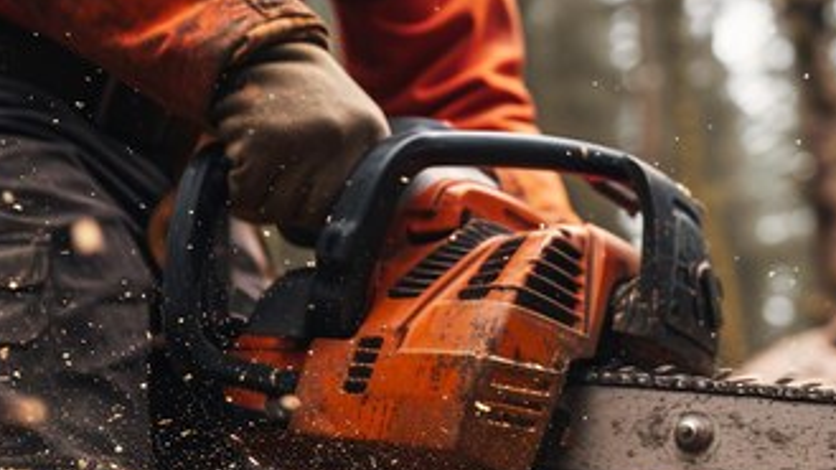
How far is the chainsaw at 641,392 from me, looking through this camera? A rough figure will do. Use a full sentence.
The picture puts the chainsaw at 641,392 at a depth of 76 centimeters.
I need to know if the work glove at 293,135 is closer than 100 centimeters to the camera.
Yep
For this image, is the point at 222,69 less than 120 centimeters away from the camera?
Yep
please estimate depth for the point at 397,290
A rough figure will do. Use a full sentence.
Relative to the camera, the point at 397,290 sits at a depth of 80 centimeters.
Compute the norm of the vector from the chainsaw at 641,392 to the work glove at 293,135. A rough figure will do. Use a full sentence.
A string stretched from the chainsaw at 641,392 to the work glove at 293,135 would measure 27 centimeters.
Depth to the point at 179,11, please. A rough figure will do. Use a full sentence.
The distance from the camera to the point at 179,11 is 76 centimeters.
